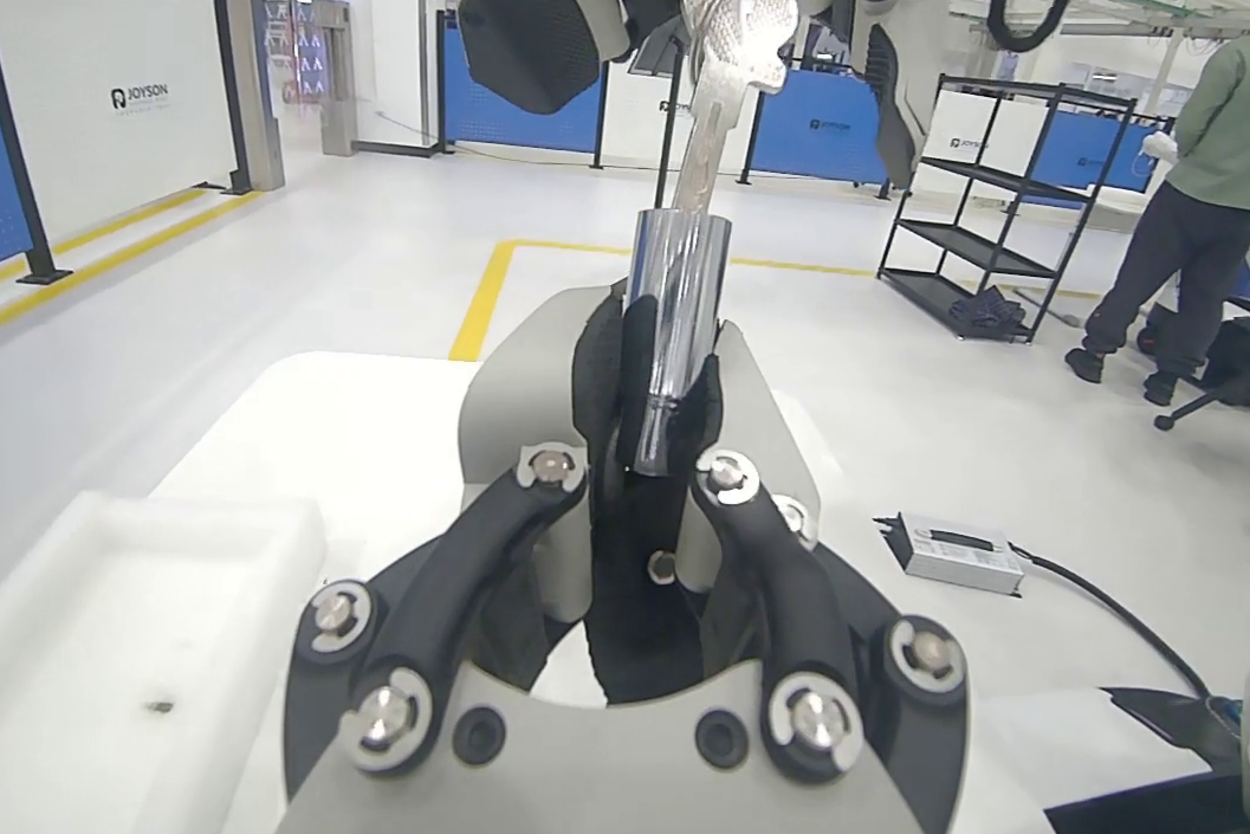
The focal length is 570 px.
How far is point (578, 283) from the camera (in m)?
2.687
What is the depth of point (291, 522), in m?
0.366
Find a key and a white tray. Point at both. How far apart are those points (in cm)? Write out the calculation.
Key: at (739, 1), depth ~ 11.0 cm
White tray: at (62, 769), depth ~ 24.7 cm
Offset across the image ~ 40.3 cm
Depth offset = 24.7 - 11.0 = 13.7 cm
Distance = sqrt(offset across the image**2 + depth offset**2) = sqrt(40.3**2 + 13.7**2) = 42.6 cm
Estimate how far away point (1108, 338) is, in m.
2.263
